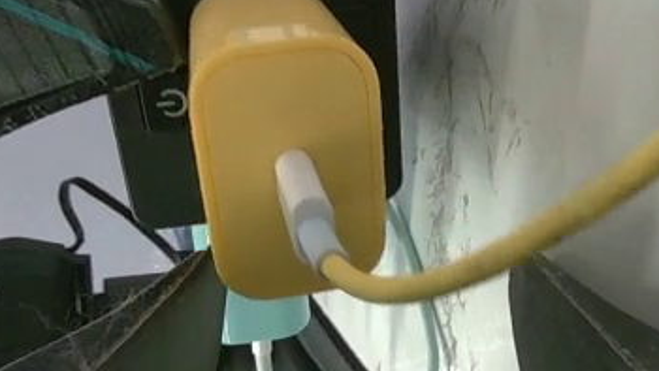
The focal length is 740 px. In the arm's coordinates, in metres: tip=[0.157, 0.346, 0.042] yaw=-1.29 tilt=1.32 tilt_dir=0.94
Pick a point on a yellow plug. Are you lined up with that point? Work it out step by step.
Yellow plug: pixel (287, 142)
Going straight down, the gripper lands at: (508, 255)
Gap right in the image ≈ 0.036 m, after correcting for the viewing angle (in raw pixels, the point is left of the landing spot)
Gap up in the image ≈ 0.023 m
Image right, in the arm's axes = (cos(yaw), sin(yaw)) = (cos(-1.29), sin(-1.29)) = (0.277, -0.961)
Image up, in the arm's axes = (-sin(yaw), cos(yaw)) = (0.961, 0.277)
Move = gap right × image right + gap up × image up = 0.036 × (0.277, -0.961) + 0.023 × (0.961, 0.277) = (0.032, -0.028) m
Target = tip + move = (0.157, 0.346) + (0.032, -0.028) = (0.189, 0.318) m
Distance to move = √(0.032² + (-0.028)²) = 0.043 m
Lined up (within 0.02 m)? 0.043 ≥ 0.02, so no
